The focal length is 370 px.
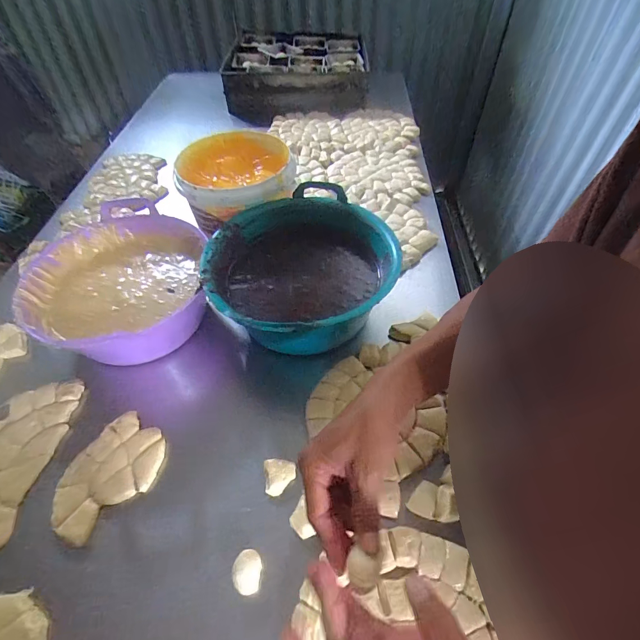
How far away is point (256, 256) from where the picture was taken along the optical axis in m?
0.639

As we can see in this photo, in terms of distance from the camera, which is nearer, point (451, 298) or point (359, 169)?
point (451, 298)

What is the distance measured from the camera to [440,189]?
2.219 metres

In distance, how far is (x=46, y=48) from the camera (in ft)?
5.657

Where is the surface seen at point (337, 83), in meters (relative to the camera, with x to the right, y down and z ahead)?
(0.056, -0.744, 1.173)

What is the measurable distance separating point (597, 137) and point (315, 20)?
114.7cm

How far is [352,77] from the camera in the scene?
122.0cm

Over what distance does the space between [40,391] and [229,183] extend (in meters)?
0.461

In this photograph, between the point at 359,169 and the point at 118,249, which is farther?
the point at 359,169

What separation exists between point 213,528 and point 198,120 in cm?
133.9

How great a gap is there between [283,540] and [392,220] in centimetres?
64.1

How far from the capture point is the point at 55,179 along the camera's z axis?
1446mm

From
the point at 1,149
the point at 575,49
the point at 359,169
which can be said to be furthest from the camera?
the point at 1,149

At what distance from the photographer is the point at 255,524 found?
18.28 inches

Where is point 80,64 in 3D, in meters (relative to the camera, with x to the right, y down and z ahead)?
(-1.150, -1.222, 1.788)

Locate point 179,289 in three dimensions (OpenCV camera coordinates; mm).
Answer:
(-233, -51, 619)

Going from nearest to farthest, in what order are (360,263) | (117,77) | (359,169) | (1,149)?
1. (360,263)
2. (359,169)
3. (1,149)
4. (117,77)

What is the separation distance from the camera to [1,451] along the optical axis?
516 mm

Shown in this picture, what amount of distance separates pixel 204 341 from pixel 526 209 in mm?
1360

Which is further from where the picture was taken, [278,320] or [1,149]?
[1,149]

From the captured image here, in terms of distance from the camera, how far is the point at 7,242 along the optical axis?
2.035m

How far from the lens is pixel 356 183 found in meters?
0.906

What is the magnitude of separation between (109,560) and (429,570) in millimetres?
368
